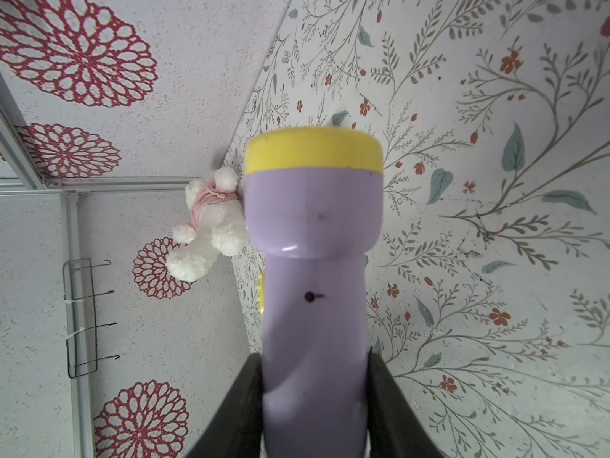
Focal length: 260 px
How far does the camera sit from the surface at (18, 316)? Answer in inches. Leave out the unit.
23.2
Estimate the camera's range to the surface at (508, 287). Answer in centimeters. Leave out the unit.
19.8
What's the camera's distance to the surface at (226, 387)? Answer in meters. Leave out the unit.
0.744
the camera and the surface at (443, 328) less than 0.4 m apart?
yes
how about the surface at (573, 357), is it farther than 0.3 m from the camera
no
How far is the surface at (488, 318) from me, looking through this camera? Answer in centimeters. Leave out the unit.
21.3
